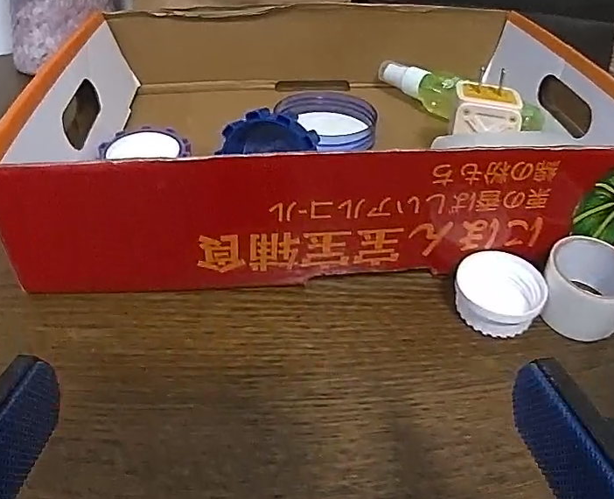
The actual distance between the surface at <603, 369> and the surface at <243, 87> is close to 31.8 centimeters.
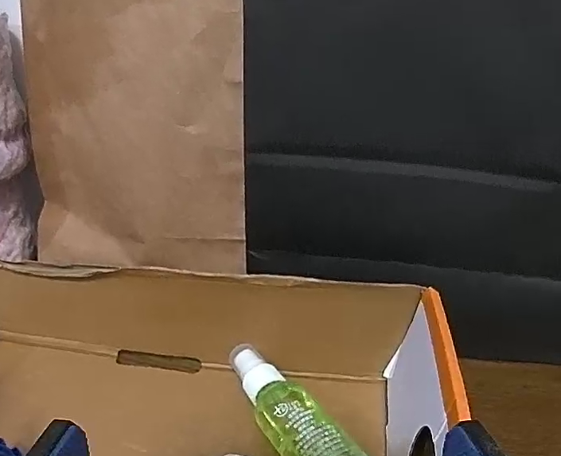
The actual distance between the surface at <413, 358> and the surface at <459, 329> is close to 7.5 centimeters.
